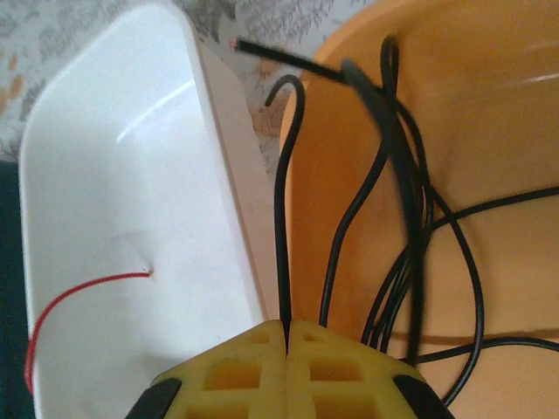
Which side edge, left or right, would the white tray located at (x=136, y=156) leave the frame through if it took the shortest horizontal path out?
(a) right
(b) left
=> b
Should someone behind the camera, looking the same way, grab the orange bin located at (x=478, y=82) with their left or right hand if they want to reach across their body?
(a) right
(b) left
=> b
